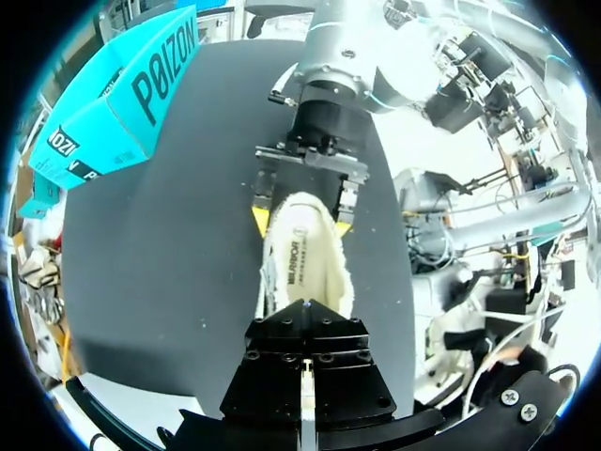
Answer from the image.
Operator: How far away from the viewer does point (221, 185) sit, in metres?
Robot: 0.254 metres
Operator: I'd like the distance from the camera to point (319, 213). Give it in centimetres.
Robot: 23.5 centimetres
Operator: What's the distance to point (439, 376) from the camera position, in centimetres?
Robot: 102.2 centimetres
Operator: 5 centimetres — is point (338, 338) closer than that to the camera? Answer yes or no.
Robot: no
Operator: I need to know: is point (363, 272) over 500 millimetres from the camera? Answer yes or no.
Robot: no
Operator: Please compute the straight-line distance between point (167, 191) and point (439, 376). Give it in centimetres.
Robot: 199.8 centimetres
